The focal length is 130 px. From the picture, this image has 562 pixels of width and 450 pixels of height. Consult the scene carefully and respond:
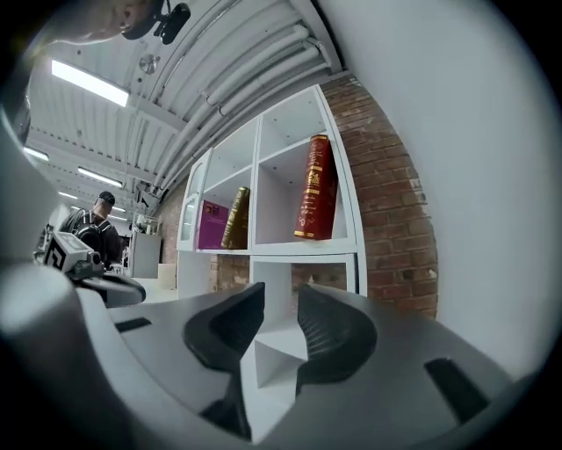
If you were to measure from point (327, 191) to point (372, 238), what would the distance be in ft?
1.117

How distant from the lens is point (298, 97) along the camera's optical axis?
1.490 feet

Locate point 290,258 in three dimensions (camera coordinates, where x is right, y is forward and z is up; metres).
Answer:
(0.025, 0.319, -0.097)

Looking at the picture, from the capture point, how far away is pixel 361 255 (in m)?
0.237

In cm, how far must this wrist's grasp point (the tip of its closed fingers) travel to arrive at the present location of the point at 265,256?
26.2

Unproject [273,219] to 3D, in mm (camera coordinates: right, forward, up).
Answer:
(-24, 482, 1)

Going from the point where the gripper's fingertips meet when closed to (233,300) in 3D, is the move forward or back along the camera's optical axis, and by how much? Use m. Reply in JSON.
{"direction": "back", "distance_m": 0.035}

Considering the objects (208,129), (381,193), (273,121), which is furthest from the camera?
(208,129)

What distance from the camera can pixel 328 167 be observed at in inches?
12.21

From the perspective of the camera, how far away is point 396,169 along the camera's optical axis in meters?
0.458

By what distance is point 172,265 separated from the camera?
57.73 inches

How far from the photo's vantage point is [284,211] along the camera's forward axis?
54.4 centimetres

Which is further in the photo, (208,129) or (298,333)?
(208,129)

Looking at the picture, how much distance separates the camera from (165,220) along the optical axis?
2.352 m

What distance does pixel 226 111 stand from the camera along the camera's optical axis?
3.294ft

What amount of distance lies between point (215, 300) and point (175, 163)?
8.139ft

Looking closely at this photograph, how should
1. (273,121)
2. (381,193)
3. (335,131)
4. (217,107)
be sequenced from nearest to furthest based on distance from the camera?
(335,131) → (381,193) → (273,121) → (217,107)

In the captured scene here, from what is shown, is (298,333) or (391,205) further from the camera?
(391,205)

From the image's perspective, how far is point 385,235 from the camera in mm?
446

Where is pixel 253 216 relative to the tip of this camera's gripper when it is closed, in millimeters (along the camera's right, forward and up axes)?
(-79, 312, 62)

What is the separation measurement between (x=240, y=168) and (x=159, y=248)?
2571 mm

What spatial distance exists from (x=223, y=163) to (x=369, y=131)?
90.5 centimetres

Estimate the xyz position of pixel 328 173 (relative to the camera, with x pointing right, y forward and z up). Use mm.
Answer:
(121, 311, 115)

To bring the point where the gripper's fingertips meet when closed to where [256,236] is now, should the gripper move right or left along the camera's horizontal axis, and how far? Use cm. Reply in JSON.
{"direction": "left", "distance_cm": 6.4}

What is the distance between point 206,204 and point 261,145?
1.284 ft

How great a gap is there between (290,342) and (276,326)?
0.321 feet

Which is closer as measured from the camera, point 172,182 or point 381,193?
point 381,193
